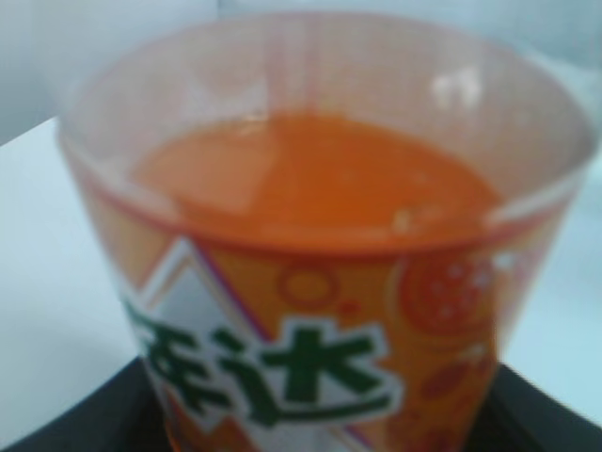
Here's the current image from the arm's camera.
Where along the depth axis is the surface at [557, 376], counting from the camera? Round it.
Close to 19cm.

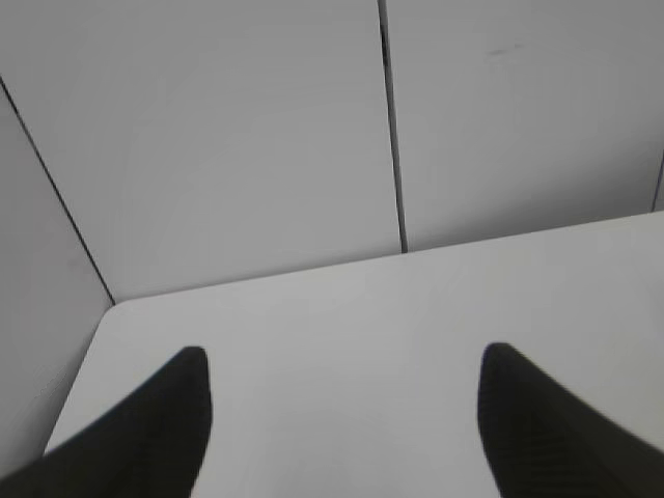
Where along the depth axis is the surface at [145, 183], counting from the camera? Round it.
Close to 60cm.

